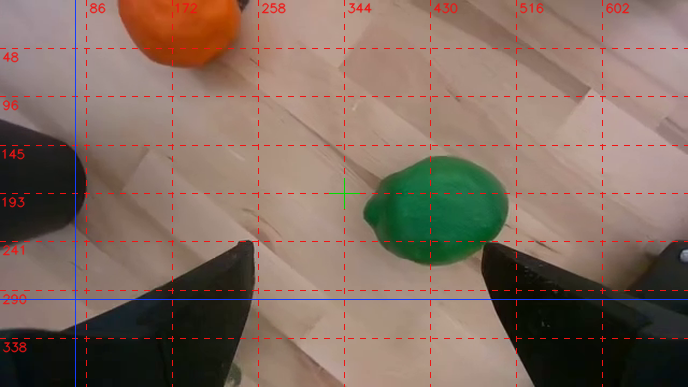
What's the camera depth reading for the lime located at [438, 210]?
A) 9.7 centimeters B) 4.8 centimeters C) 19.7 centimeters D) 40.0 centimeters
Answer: C
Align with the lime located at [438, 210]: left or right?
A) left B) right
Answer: B
